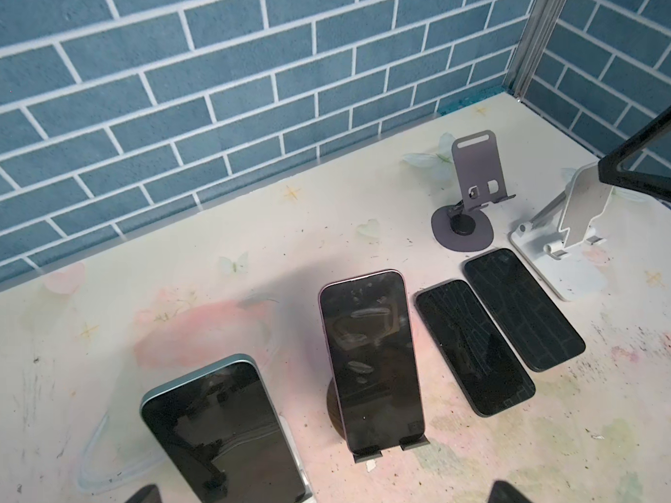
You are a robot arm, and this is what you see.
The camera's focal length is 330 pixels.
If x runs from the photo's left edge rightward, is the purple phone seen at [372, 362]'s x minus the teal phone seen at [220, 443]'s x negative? No
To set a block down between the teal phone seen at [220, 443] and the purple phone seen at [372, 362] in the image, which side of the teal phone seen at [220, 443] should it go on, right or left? Right
